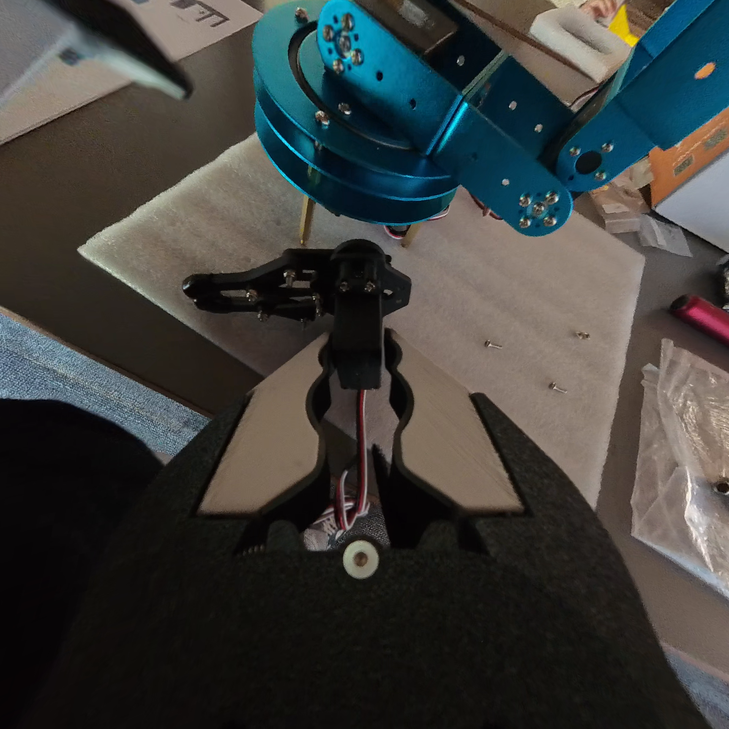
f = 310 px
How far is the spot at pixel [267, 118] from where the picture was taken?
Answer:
0.138 metres.
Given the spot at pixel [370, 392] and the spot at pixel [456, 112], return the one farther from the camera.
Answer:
The spot at pixel [370, 392].
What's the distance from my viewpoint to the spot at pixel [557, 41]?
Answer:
0.398 metres.
